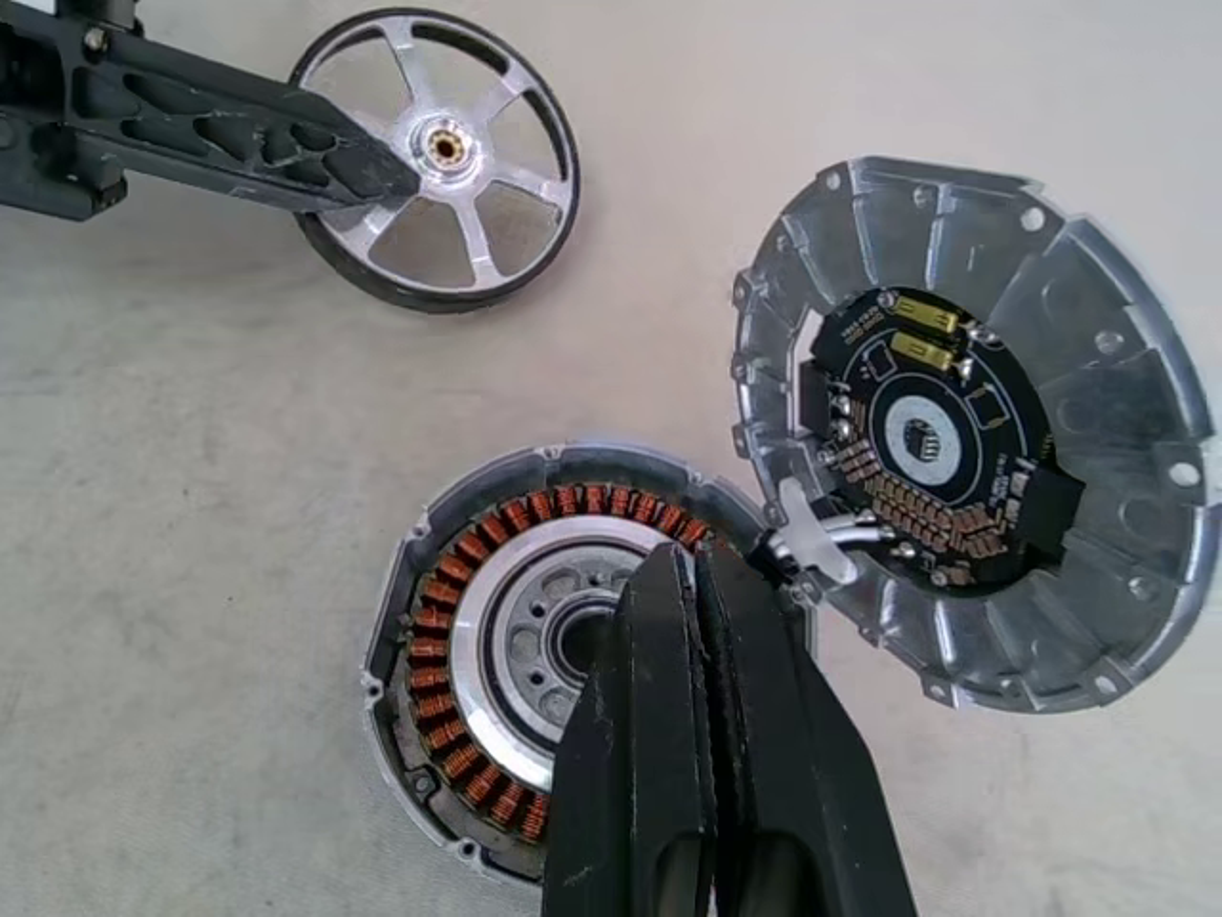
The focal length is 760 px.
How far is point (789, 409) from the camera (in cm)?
13.7
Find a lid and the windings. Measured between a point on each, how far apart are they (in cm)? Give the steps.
Lid: at (974, 430), depth ≈ 10.4 cm
Windings: at (432, 648), depth ≈ 13.9 cm
Gap across the image ≈ 9.1 cm
Depth gap = 13.9 − 10.4 = 3.5 cm
Distance = √(gap across the image² + depth gap²) = √(9.1² + 3.5²) = 9.7 cm
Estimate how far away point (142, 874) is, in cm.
12.9
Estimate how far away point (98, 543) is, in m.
0.159
